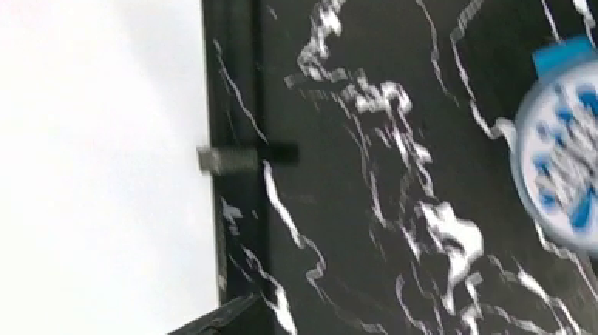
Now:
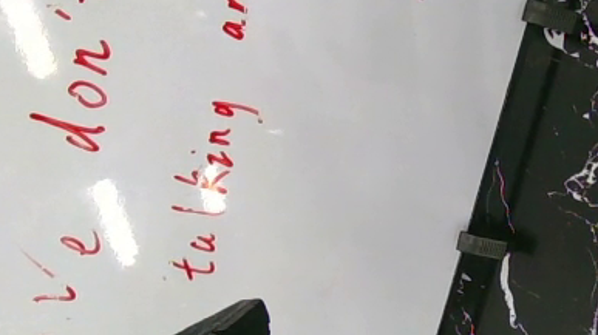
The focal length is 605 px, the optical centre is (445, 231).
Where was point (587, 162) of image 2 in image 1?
[313, 30]
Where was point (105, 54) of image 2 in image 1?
out of view
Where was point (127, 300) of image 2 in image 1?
out of view
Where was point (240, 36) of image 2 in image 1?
out of view
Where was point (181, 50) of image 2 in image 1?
out of view
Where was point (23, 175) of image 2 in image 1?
out of view
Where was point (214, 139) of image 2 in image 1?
out of view
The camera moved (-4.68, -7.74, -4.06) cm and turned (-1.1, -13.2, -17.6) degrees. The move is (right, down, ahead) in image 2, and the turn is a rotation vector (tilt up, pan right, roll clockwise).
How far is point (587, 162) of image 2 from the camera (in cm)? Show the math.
Same point in image 1: (313, 30)
Lens distortion: small
With the camera's turn undone = (313, 30) rotated by (1.1, 13.2, 17.6) degrees = (520, 10)
Parallax in y = 10 − 162 = -152 px
Pixels from centre = 10 − 231 = -221 px
Depth = (focal length × move down − pixels from centre × move ahead) / parallax = (605 × (-7.74) − (-221) × (-4.06)) / (-152) = (-4682.7 − 897.26) / (-152) = -5579.96 / (-152) = 36.7 cm
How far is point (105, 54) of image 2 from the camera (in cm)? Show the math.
Same point in image 1: out of view, so can't triangulate
Depth by eye ≈ 29.4 cm
